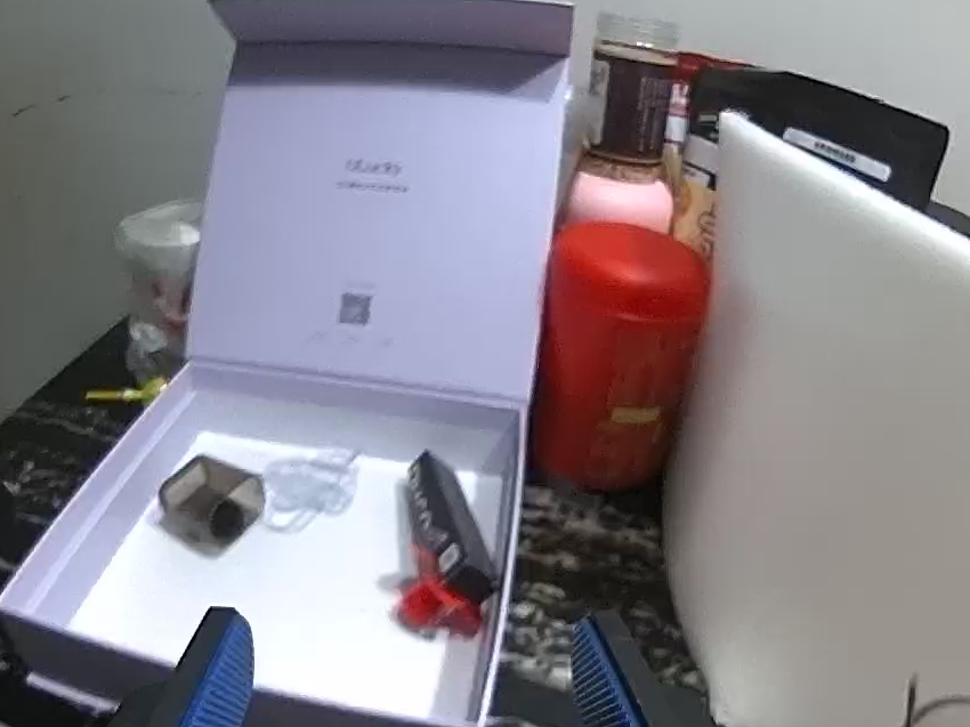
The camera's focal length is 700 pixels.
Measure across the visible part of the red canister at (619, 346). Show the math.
Real size ≈ 16.4 cm
Edge pixels: (598, 487), (637, 227)
Size in pixels = sqrt((637 - 598)^2 + (487 - 227)^2) = 263 px
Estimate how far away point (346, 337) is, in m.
0.43
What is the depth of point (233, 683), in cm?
11.0
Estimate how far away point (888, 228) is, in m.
0.20
